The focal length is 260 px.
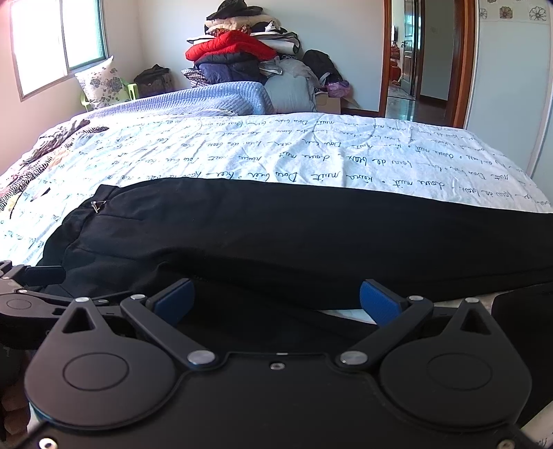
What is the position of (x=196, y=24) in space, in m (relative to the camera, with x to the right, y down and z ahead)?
(-0.855, -2.020, 1.895)

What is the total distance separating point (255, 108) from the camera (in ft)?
3.26

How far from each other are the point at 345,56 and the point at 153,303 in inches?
99.07

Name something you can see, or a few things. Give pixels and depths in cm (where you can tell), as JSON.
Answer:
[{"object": "window", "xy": [59, 45]}, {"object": "white script-printed bedsheet", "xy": [277, 152], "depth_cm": 45.2}]

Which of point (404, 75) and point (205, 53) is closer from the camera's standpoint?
point (205, 53)

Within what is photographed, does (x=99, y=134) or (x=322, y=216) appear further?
(x=99, y=134)

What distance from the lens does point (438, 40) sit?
2.48 meters

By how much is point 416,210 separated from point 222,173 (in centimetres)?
29.2

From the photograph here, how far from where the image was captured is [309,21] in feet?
5.82

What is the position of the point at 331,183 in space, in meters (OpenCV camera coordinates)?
(0.071, -0.058, 0.356)

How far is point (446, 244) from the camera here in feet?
0.80

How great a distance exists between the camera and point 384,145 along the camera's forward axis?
1.473 feet

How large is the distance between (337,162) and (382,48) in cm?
223.3

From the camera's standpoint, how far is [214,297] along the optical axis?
0.21 m

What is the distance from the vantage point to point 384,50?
1.82m

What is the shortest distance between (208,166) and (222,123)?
239 mm

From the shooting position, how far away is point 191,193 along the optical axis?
1.136ft

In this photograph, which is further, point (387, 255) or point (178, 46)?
point (178, 46)
